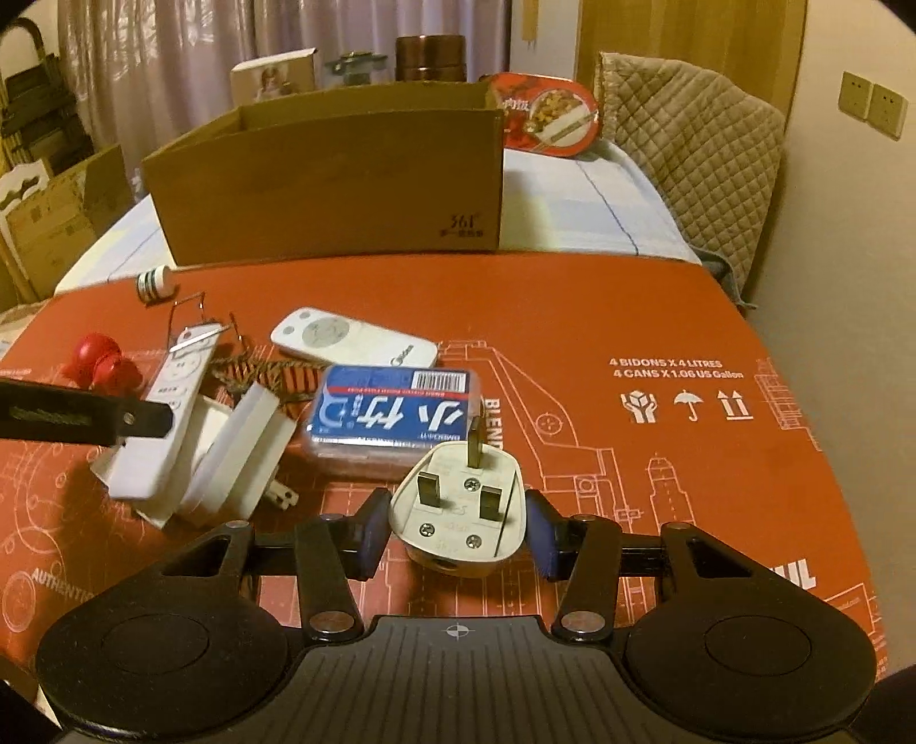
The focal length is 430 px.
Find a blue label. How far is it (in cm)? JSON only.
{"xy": [386, 404], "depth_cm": 20.3}
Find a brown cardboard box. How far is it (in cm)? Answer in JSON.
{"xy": [399, 166], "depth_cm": 29.9}
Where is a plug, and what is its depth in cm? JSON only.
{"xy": [456, 513], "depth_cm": 12.5}
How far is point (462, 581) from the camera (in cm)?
17.5
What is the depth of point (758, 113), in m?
0.518
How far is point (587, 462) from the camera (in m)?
0.217
